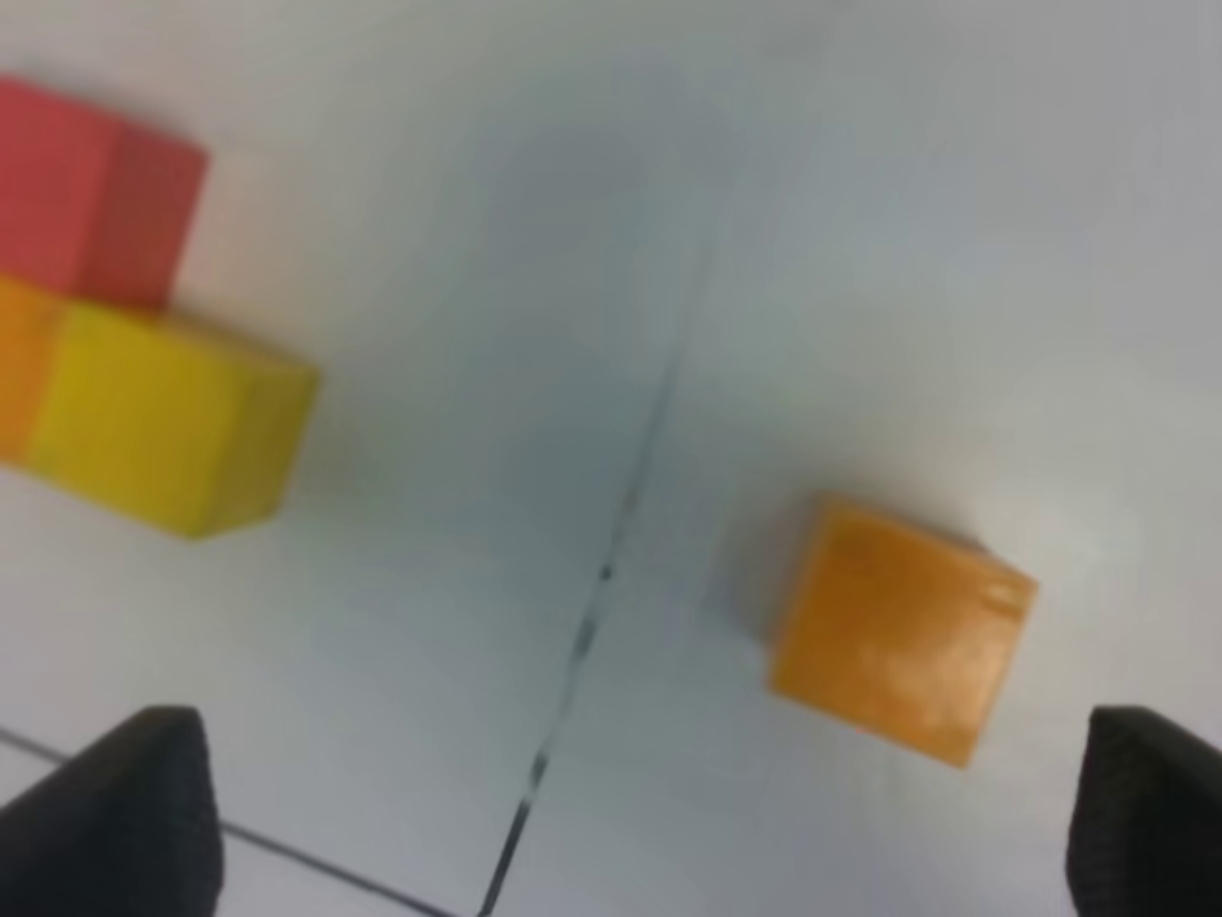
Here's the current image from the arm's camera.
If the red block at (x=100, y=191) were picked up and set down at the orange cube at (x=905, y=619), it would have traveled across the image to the right.
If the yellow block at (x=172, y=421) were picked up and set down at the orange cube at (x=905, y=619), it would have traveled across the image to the right.
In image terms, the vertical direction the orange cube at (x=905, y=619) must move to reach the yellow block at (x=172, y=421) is up.
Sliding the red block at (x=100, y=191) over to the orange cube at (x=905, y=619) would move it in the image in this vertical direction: down.
